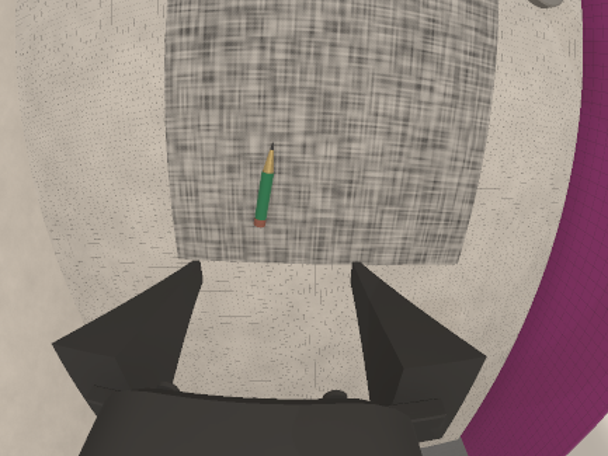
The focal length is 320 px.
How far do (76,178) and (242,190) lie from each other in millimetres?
249

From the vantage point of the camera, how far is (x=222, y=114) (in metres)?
0.349

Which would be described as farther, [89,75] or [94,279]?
[94,279]

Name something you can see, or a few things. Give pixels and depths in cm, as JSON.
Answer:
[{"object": "marker", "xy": [264, 190], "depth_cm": 37.5}]

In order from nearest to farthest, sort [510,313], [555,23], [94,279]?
[555,23], [94,279], [510,313]

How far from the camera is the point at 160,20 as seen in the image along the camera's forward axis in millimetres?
295

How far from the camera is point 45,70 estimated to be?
0.987 ft

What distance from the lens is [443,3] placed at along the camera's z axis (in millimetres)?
296

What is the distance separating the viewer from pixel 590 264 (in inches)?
14.70

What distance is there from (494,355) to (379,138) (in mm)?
538

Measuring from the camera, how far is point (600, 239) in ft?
1.154

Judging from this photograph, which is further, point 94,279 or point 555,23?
point 94,279

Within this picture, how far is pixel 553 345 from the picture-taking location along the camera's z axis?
0.448 m

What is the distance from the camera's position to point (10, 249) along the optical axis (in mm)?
424

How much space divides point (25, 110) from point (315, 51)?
1.384 ft

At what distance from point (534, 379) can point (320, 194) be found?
1.921 feet

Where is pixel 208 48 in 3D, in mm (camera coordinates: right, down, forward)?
(-109, -205, 314)

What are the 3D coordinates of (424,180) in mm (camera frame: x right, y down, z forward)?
(158, -62, 394)
